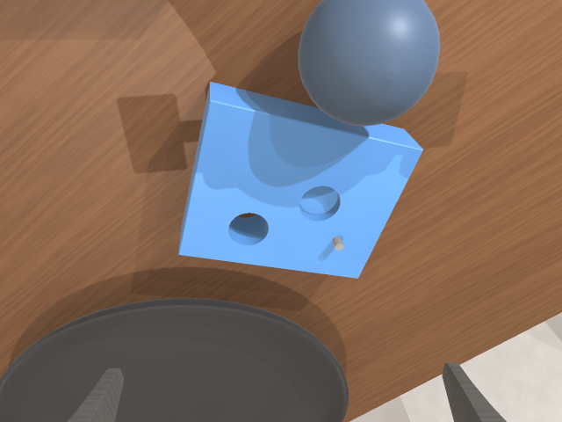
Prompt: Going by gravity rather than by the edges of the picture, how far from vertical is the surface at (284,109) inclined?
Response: 0 deg

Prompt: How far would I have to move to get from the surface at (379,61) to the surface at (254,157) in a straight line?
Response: 7cm

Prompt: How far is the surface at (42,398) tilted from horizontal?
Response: 22 deg

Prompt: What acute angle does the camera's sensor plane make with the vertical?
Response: 55 deg

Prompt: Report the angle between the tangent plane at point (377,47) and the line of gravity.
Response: 67 deg

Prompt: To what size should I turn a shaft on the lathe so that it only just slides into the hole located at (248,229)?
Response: 2cm

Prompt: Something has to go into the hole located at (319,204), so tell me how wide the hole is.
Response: 2cm

